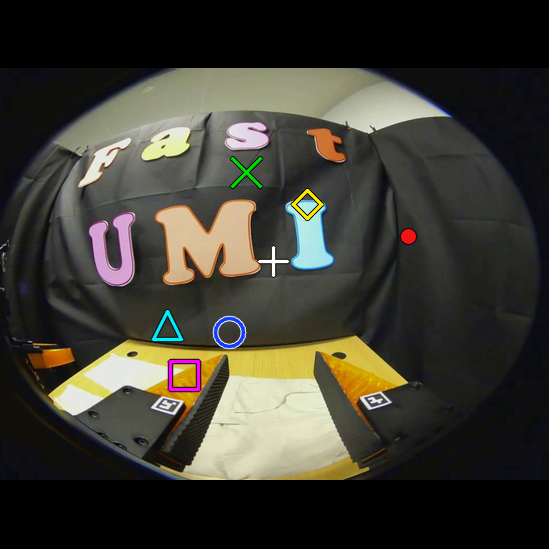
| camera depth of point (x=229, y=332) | 59 centimetres. |
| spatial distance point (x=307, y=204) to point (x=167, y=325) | 68 centimetres. |
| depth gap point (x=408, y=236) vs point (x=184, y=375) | 49 centimetres. |
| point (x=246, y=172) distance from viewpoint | 51 centimetres. |
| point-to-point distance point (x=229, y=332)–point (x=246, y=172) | 62 centimetres. |
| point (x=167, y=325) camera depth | 55 centimetres. |
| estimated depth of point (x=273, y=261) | 55 centimetres. |
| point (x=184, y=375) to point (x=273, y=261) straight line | 47 centimetres. |
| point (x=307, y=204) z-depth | 55 centimetres. |
